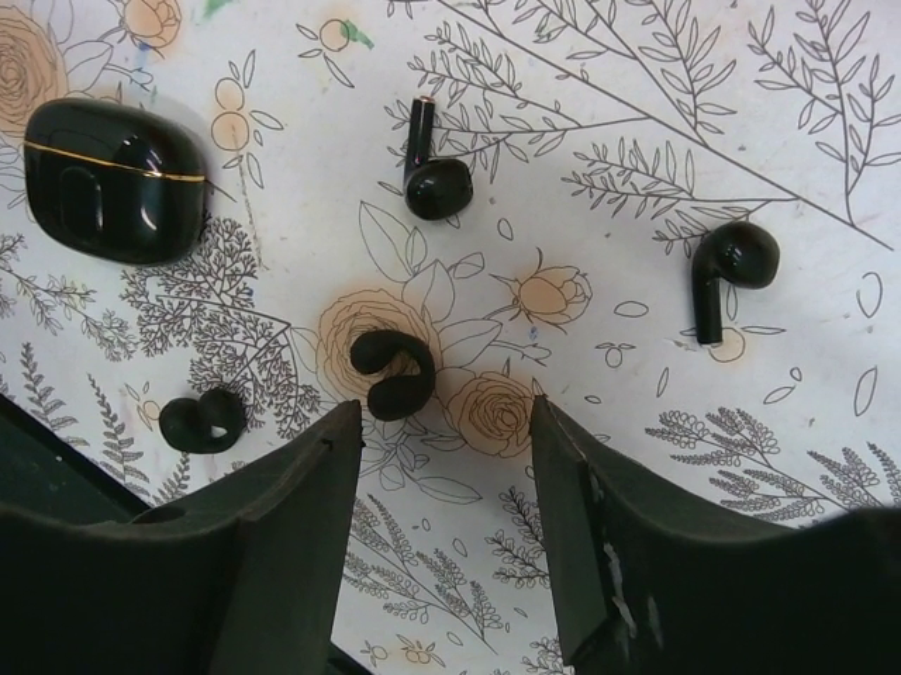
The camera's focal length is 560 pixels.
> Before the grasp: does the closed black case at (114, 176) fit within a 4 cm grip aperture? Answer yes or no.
no
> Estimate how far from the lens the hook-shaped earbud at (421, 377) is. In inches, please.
6.3 in
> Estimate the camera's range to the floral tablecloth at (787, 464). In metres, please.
0.146 m
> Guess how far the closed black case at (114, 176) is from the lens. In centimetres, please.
14.9 cm
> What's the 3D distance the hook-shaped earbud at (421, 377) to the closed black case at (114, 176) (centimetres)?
10.1 cm
